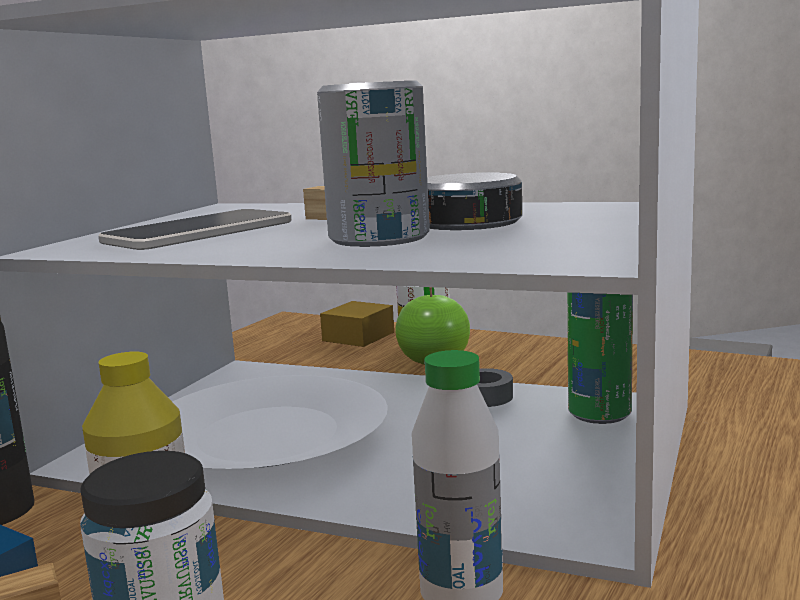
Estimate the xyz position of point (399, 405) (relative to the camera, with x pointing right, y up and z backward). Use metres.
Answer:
(0.000, -0.096, -0.764)

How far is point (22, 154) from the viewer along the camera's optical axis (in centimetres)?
64.4

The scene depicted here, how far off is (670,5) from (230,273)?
12.06 inches

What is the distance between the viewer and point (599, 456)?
0.64 metres

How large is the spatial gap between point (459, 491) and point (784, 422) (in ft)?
1.25

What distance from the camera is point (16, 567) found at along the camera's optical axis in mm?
521

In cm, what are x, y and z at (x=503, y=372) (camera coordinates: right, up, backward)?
(9.6, -6.7, -77.9)

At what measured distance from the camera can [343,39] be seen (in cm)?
286.5

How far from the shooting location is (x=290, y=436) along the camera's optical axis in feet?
2.29

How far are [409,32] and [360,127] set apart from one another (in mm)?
2489

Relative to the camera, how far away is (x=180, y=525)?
40.4 cm

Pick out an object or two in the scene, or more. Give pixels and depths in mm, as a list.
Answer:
- block (357, 323): 976 mm
- jar (150, 529): 398 mm

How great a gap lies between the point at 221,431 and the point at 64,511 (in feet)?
0.47

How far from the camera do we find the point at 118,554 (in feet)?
1.30

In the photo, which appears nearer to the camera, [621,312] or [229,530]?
[229,530]

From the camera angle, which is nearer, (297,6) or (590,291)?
(590,291)

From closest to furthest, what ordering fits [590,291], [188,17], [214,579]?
[214,579] < [590,291] < [188,17]

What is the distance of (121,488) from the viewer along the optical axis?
40.5 cm
